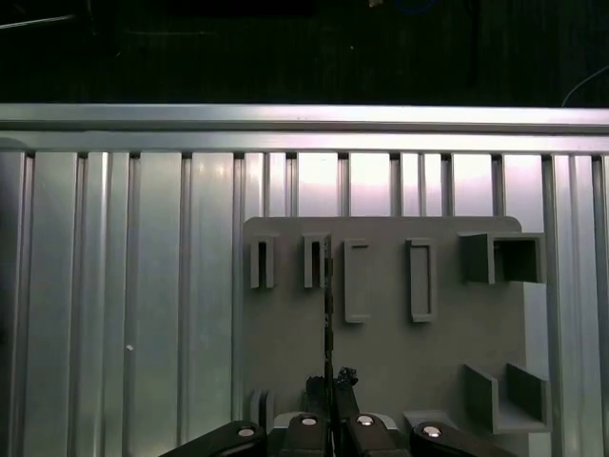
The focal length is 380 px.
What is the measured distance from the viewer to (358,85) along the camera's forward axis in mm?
1126

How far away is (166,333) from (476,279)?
224mm

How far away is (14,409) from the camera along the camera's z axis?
272 millimetres

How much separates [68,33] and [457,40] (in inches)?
46.10

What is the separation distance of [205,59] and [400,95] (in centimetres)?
59.4

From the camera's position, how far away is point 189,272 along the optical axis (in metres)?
0.28

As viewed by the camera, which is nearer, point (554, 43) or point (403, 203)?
point (403, 203)

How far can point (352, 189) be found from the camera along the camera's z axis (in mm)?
285

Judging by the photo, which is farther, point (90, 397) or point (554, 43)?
point (554, 43)

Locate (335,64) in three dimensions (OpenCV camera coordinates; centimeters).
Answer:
(9.7, -50.9, 112.9)

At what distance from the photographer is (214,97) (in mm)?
1118

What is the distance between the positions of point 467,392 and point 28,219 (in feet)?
1.14

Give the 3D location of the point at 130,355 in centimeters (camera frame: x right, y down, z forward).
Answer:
(-12.7, 9.0, 27.6)

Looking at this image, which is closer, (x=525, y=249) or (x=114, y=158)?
(x=525, y=249)

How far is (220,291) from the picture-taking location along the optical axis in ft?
0.91

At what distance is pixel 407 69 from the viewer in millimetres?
1132

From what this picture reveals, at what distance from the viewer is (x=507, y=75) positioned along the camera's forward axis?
1.14m

